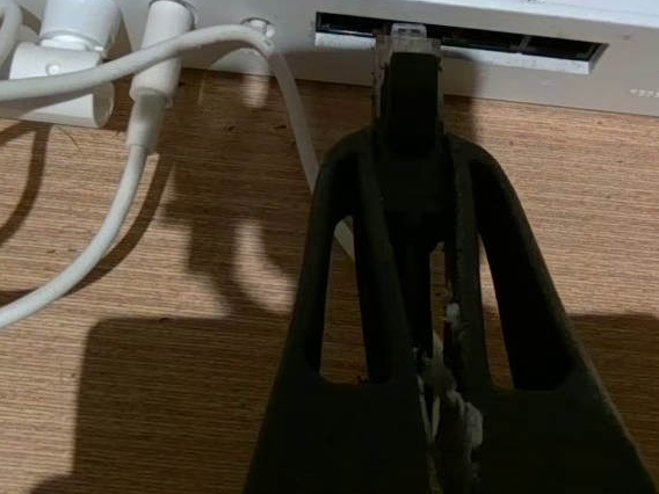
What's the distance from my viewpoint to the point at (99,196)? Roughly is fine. It's 15 cm away.
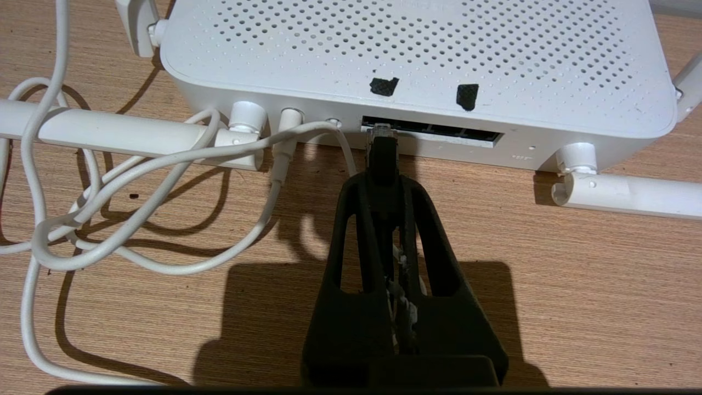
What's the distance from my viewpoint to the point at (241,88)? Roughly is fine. It's 13 cm away.
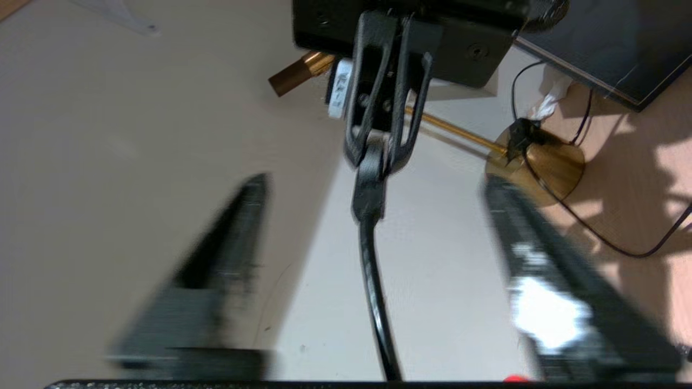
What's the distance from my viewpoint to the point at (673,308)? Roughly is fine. It's 37 cm away.
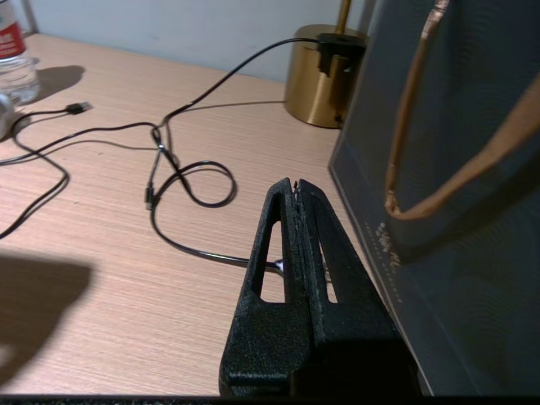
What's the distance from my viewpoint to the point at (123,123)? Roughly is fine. It's 47 cm away.
